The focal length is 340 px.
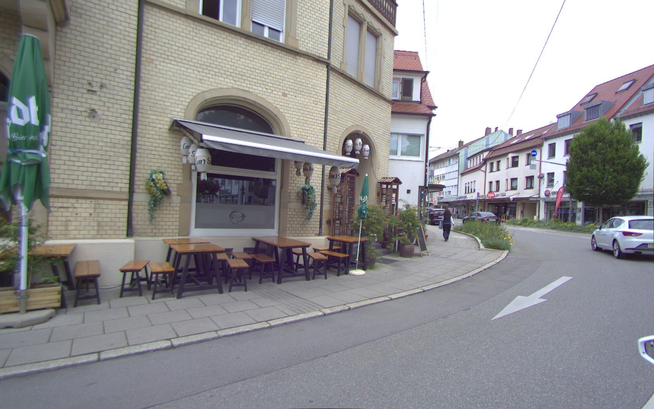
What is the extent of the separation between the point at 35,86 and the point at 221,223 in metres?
4.09

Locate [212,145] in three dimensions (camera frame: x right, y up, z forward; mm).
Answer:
(-1745, 880, 4983)

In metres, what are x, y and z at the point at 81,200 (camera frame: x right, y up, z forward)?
(-4.37, 0.11, 5.91)

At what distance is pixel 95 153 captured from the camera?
19.7ft

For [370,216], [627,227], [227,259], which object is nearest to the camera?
[227,259]

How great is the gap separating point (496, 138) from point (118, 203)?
217 ft

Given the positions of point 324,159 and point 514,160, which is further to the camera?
point 514,160

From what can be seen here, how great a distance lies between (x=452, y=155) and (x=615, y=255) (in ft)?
184

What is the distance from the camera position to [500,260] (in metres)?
10.6

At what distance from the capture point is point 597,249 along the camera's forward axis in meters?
13.4

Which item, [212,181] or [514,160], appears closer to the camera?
[212,181]

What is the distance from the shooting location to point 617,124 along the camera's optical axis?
25931 mm

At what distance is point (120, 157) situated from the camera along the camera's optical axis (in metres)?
6.23

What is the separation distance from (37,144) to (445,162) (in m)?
69.5

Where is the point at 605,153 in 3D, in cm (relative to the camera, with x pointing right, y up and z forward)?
(2081, 388, 2526)

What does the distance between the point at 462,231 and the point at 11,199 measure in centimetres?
2193

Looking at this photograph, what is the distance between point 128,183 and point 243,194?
682 centimetres

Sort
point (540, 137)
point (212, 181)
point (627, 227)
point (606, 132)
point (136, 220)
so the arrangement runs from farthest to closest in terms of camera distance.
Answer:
point (540, 137) > point (606, 132) > point (212, 181) > point (627, 227) > point (136, 220)

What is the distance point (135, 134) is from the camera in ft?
21.8

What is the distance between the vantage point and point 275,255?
8414mm

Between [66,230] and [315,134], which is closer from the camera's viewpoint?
[66,230]

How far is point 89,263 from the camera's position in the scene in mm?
5932

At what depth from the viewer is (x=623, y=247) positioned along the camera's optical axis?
36.1 ft
